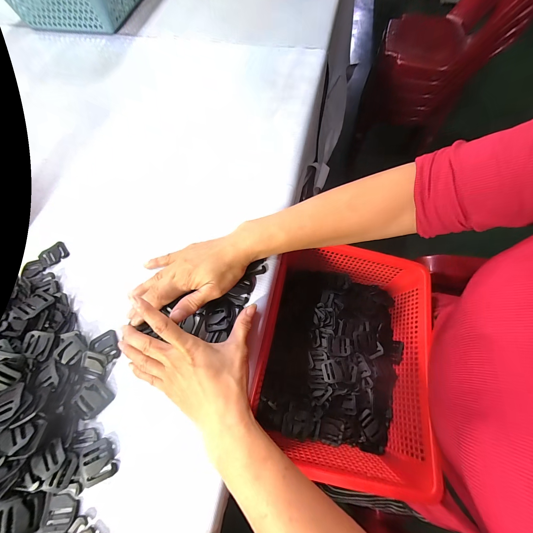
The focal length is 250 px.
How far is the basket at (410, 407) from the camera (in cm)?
36.7
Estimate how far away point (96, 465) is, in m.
0.241
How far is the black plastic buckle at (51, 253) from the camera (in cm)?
34.5
